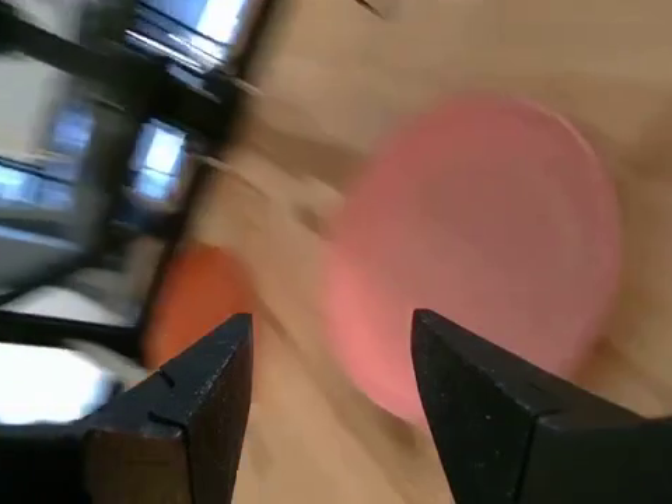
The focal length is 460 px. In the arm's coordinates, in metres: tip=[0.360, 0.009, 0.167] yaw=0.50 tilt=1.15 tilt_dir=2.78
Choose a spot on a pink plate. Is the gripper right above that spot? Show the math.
Pink plate: at (475, 237)
Spot straight below the gripper: (638, 384)
Gap right in the picture ≈ -0.064 m
Gap up in the picture ≈ 0.096 m
Picture right, in the arm's axes = (cos(yaw), sin(yaw)) = (cos(0.50), sin(0.50)) = (0.878, 0.479)
Picture up, in the arm's axes = (-sin(yaw), cos(yaw)) = (-0.479, 0.878)
Move = gap right × picture right + gap up × picture up = -0.064 × (0.878, 0.479) + 0.096 × (-0.479, 0.878) = (-0.102, 0.054) m
New position = tip + move = (0.360, 0.009) + (-0.102, 0.054) = (0.258, 0.063) m
Length of the move = √((-0.102)² + 0.054²) = 0.115 m
Lined up (within 0.02 m)? 0.115 ≥ 0.02, so no
